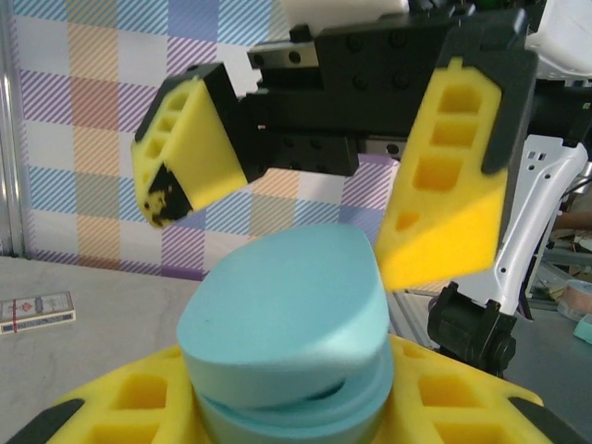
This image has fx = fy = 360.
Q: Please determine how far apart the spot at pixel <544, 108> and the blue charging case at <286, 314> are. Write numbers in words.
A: forty-five centimetres
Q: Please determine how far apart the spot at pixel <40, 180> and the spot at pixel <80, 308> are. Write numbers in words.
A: thirty-two centimetres
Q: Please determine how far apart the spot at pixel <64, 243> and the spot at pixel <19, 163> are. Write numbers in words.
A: eighteen centimetres
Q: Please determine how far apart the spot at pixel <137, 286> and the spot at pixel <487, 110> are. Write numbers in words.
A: sixty-five centimetres
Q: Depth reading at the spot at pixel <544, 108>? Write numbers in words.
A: thirty-nine centimetres
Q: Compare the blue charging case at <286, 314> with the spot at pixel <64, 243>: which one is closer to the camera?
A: the blue charging case at <286, 314>
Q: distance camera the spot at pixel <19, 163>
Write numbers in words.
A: sixty-nine centimetres
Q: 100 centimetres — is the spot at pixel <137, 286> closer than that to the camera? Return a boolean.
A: true
